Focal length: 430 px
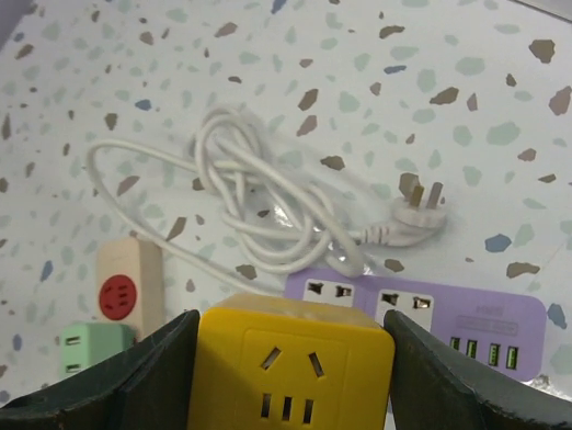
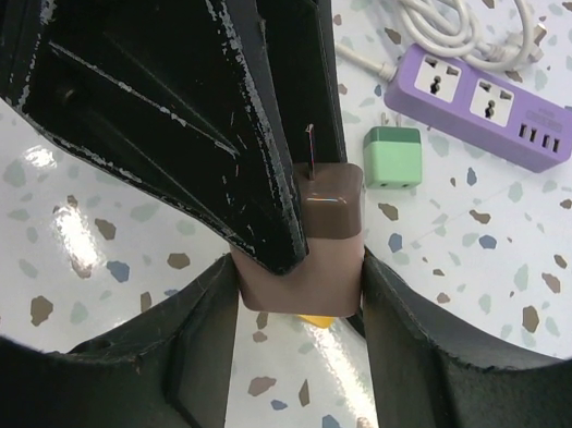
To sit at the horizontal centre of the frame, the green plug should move left.
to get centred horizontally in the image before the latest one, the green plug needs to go right.
